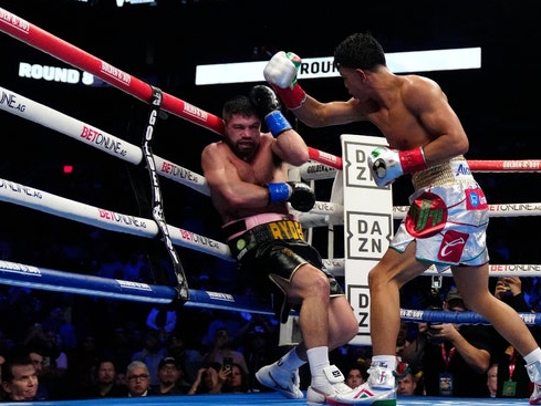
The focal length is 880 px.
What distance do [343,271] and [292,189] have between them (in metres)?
0.85

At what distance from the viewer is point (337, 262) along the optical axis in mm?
4106

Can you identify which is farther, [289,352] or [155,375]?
[155,375]

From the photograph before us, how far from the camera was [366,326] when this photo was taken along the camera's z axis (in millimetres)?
3911

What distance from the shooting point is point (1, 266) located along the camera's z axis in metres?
2.28

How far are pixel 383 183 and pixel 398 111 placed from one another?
290 mm

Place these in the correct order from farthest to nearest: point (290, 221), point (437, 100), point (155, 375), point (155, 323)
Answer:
point (155, 323)
point (155, 375)
point (290, 221)
point (437, 100)

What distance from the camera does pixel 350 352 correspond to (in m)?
7.49

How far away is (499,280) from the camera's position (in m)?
4.38

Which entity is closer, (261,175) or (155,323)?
(261,175)

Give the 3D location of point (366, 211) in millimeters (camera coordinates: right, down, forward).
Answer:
(436, 40, 3987)

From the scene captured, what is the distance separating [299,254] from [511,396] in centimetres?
141

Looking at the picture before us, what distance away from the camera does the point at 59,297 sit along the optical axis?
360 inches

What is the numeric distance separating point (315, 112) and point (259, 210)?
0.45 m

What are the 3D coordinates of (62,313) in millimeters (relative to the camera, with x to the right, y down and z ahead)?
(-2089, 1111, 8852)

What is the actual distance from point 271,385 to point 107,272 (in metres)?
7.32

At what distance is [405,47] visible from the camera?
12.5 metres

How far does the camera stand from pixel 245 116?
11.6 feet

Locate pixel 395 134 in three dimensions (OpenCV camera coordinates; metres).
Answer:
(0.44, -0.24, 3.12)

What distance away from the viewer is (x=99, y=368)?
6044mm

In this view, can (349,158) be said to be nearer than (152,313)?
Yes

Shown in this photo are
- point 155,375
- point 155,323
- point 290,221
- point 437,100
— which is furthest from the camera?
point 155,323

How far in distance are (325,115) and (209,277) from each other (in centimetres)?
784
